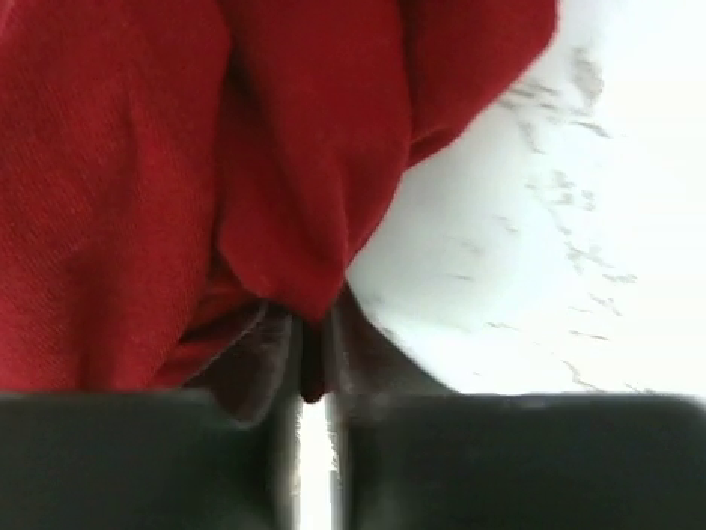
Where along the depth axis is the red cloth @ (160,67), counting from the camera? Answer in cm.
11.3 centimetres
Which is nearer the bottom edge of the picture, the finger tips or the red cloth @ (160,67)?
the finger tips
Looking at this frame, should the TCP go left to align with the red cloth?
yes
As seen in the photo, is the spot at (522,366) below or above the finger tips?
below
